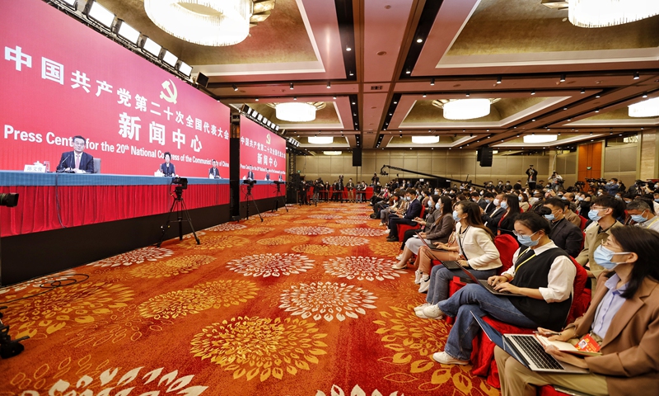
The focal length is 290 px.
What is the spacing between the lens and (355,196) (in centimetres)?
1908

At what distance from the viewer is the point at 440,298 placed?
8.98ft

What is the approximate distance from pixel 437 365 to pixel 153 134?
5736 millimetres

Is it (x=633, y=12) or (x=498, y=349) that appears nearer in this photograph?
(x=498, y=349)

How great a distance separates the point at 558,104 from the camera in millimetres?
9352

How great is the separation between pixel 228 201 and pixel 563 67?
8.99 meters

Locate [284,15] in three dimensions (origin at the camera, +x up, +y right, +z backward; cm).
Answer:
(350, -86, -555)

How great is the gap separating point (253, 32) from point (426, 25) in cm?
352

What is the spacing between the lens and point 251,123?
9.82 metres

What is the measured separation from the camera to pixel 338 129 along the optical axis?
14.1m

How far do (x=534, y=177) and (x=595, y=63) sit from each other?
13006 mm

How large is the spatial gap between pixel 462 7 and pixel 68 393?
5.90m

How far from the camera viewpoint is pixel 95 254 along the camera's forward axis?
173 inches

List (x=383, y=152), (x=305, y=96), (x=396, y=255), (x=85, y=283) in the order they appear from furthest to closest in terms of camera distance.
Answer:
(x=383, y=152) > (x=305, y=96) > (x=396, y=255) > (x=85, y=283)

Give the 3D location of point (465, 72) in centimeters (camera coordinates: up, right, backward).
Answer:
(295, 319, -679)

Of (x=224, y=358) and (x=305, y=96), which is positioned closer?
(x=224, y=358)

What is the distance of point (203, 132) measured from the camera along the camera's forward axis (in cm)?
707

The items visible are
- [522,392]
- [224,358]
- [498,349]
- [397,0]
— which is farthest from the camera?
[397,0]

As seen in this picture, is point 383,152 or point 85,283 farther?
point 383,152

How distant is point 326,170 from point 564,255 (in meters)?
21.4

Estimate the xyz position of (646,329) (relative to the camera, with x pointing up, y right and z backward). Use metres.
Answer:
(-0.54, 1.30, -1.19)

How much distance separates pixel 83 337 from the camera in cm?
230

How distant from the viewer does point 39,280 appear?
3.50 meters
